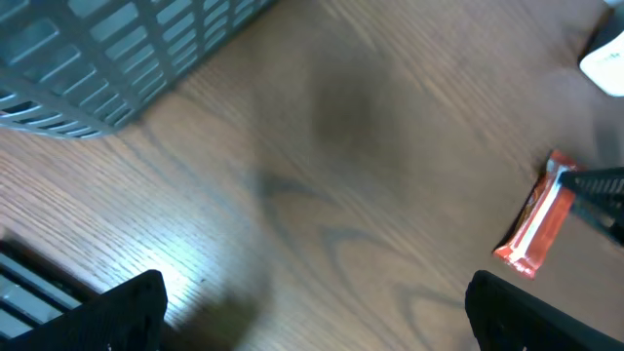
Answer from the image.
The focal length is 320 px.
| lateral gap from the jaws to the thin reddish packet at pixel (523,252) | 253 mm to the right |
| the thin reddish packet depth from viewpoint | 381 mm |
